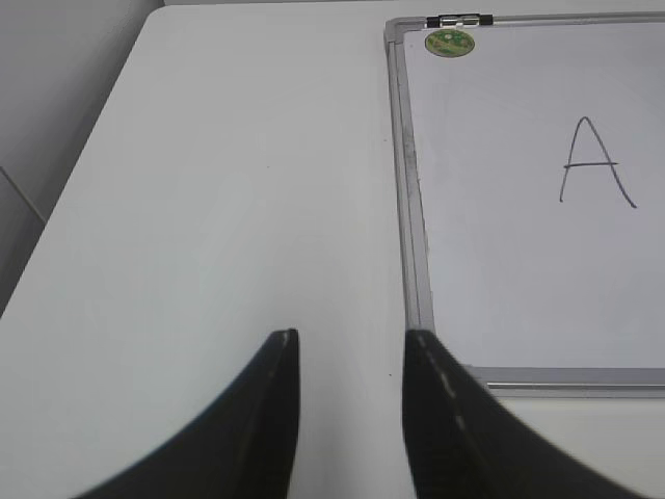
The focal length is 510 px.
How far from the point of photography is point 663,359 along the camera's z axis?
34.8 centimetres

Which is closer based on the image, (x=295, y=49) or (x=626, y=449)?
(x=626, y=449)

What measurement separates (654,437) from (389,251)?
21.4cm

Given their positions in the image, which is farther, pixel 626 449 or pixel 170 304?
pixel 170 304

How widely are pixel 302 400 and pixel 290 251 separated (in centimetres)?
12.7

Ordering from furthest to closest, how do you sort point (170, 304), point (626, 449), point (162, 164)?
point (162, 164), point (170, 304), point (626, 449)

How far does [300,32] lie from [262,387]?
60.7 cm

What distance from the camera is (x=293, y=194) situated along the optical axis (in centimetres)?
46.4

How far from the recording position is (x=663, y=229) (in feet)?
1.356

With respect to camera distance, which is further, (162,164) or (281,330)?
(162,164)

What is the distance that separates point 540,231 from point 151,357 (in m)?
0.318

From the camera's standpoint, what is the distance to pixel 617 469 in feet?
1.018

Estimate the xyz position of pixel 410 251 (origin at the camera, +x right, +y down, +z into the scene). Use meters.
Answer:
(0.064, 0.015, 0.415)

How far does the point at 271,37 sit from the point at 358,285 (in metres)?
0.370

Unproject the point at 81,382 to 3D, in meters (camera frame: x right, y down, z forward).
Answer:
(-0.177, 0.105, 0.363)

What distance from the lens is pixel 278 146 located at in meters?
0.505

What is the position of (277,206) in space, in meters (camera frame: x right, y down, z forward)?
(-0.049, -0.024, 0.456)

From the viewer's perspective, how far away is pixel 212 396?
0.352 meters

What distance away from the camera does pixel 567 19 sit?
60.4 cm

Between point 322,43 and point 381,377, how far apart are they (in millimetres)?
420

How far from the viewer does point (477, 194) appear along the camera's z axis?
44.8cm

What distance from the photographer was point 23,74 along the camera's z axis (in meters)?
0.510

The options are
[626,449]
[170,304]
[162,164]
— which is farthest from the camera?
[162,164]
